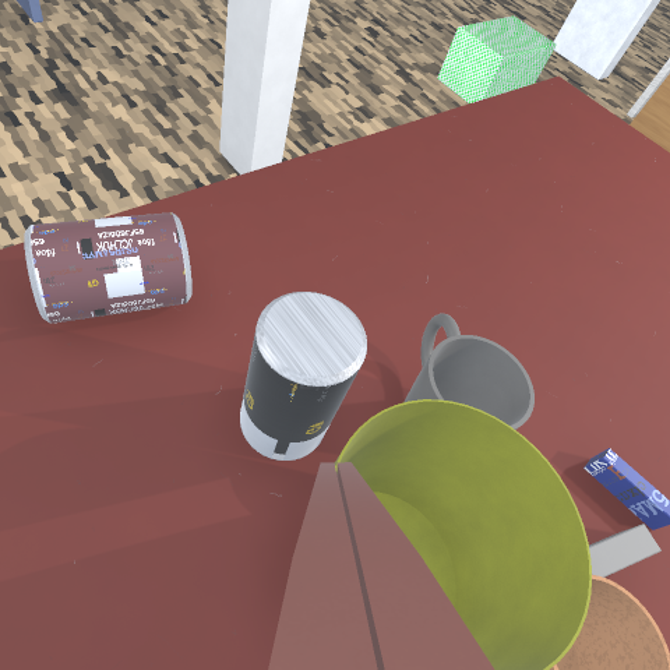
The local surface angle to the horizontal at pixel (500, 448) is 89 deg.
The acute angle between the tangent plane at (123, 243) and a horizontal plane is 17 deg.
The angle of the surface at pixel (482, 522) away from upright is 5 deg.
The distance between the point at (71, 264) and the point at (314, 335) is 18.7 centimeters.
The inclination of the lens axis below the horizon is 53 deg.
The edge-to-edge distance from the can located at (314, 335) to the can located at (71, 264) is 8.5 centimeters.
